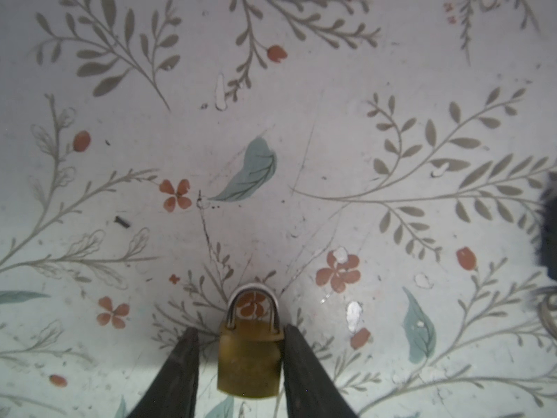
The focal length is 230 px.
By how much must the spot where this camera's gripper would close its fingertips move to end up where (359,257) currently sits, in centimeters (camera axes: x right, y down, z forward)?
(4.6, -3.2, 0.3)

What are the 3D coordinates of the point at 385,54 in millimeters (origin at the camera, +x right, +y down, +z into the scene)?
(35, -49, 84)

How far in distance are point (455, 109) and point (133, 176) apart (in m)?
0.116

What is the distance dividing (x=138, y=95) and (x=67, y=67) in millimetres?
26

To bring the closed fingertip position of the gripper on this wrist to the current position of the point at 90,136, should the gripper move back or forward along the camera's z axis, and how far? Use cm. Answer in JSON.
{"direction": "back", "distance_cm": 1.8}

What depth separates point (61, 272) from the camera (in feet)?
0.270

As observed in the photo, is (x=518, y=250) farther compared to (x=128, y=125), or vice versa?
(x=518, y=250)

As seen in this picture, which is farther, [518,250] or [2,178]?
[518,250]

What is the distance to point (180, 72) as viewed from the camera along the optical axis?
0.076m

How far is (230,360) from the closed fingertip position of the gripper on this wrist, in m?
0.009

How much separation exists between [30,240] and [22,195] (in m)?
0.017

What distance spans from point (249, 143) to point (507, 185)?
94mm

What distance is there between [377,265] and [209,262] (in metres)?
0.065

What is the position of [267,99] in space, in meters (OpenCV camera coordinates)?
(-0.004, -0.036, 0.082)

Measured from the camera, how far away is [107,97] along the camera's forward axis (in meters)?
0.074

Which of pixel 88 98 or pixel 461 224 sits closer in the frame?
pixel 88 98

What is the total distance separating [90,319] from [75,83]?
87 millimetres

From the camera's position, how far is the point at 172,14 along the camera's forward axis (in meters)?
0.073

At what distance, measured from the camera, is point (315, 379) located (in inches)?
2.65

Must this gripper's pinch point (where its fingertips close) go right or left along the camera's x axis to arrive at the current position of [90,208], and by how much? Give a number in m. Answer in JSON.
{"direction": "left", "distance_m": 0.056}

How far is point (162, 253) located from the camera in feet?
0.283

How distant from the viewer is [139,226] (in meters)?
0.083

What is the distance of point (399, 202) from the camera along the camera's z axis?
0.308 ft

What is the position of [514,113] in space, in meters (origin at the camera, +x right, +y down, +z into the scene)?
(0.079, -0.031, 0.093)

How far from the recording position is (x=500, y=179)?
97mm
